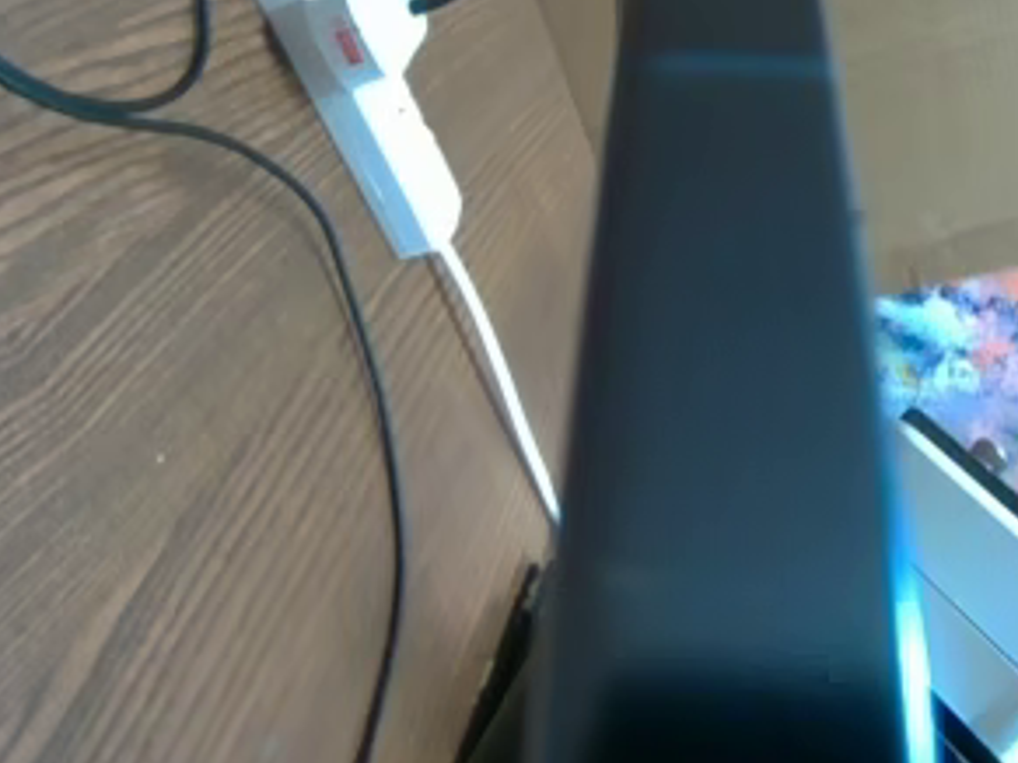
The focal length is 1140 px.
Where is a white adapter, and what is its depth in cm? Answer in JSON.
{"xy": [337, 12], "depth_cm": 53.0}
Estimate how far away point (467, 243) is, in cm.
70.0
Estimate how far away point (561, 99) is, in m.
0.95
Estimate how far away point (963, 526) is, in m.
0.14
